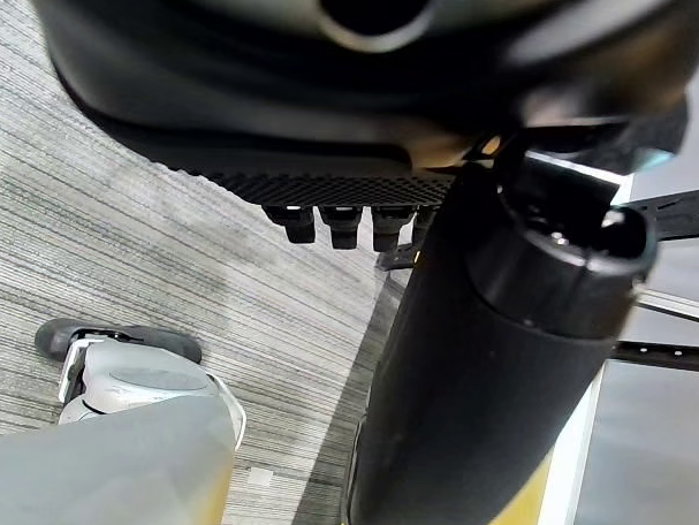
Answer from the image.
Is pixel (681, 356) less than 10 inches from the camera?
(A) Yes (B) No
B
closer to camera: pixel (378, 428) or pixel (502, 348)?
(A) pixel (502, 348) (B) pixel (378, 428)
A
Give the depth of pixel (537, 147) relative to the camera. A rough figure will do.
2 inches
